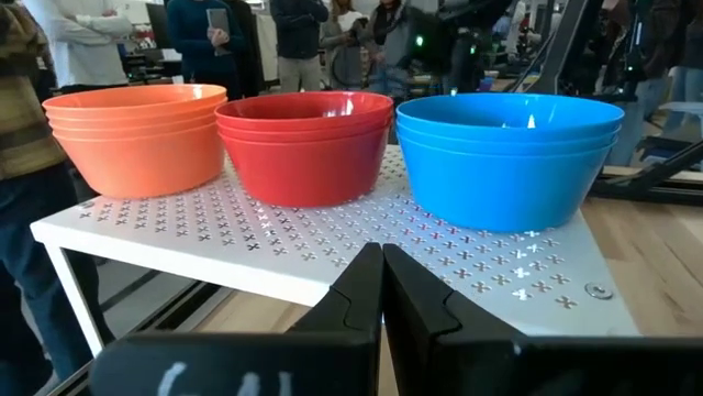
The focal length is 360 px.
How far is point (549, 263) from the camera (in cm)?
16.8
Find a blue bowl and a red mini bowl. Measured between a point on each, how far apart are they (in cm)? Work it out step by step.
Blue bowl: at (494, 193), depth ≈ 18.1 cm
Red mini bowl: at (313, 174), depth ≈ 22.0 cm
Gap across the image ≈ 9.8 cm
Depth gap = 22.0 - 18.1 = 3.9 cm
Distance = √(gap across the image² + depth gap²) = √(9.8² + 3.9²) = 10.5 cm
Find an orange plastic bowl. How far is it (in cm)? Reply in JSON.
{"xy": [155, 165], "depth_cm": 24.5}
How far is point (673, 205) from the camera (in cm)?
58.7
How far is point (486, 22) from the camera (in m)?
0.48
